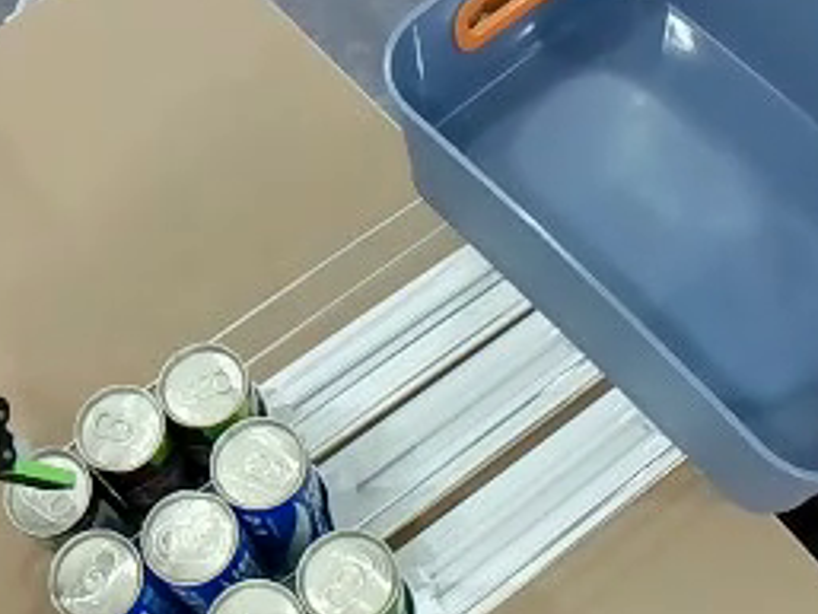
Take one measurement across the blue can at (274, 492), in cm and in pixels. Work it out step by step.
Physical size: about 4.7 cm
Opposite edges: (239, 514), (315, 468)
Apparent size = sqrt((315 - 239)^2 + (514 - 468)^2) = 89 px
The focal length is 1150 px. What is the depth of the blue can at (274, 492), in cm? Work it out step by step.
Depth = focal length * physical size / apparent size = 1150 * 4.7 / 89 = 60.7 cm
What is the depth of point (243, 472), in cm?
59.3
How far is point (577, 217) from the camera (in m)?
0.578
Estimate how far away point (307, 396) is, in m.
0.758
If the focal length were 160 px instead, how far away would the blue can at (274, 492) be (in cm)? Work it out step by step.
Depth = focal length * physical size / apparent size = 160 * 4.7 / 89 = 8.4 cm
